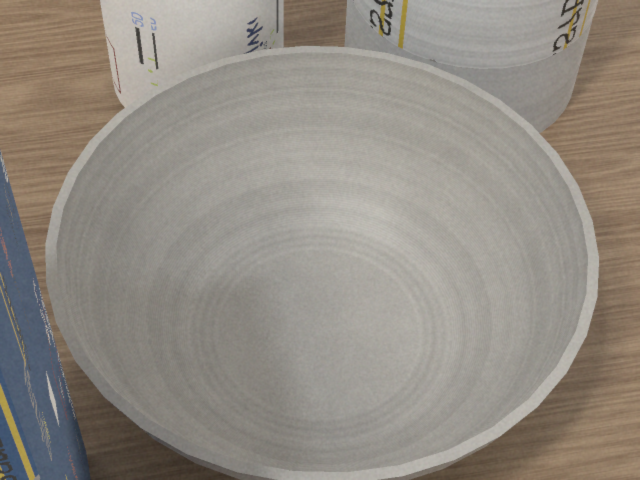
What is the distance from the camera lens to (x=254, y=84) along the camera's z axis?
366mm

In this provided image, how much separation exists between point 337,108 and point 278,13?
4.2 cm

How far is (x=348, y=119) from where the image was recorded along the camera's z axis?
37.4 cm

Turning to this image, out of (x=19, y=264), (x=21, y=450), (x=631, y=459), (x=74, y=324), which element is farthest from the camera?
(x=631, y=459)

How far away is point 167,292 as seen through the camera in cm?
35.4

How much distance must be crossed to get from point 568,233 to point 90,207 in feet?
0.457

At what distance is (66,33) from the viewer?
1.451 feet

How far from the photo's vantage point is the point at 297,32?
44.6cm

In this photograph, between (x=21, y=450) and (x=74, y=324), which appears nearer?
(x=21, y=450)

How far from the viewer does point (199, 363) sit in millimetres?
345

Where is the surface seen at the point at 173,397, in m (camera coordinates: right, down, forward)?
(-0.042, 0.045, 0.326)

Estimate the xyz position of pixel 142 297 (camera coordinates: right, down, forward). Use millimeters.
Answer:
(-54, 17, 346)

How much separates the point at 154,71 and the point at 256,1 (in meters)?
0.043

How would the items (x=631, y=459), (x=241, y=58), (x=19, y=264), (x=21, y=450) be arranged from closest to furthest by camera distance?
(x=21, y=450) → (x=19, y=264) → (x=631, y=459) → (x=241, y=58)

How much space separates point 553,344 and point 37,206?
18.2cm

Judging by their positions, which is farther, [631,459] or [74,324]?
[631,459]

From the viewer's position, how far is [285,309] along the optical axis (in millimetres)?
360

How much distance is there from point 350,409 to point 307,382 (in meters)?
0.016

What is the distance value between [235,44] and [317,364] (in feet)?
0.358

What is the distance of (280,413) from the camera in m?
0.336

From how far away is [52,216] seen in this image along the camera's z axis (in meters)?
0.319

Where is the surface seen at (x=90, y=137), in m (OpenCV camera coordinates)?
(-0.082, -0.037, 0.409)
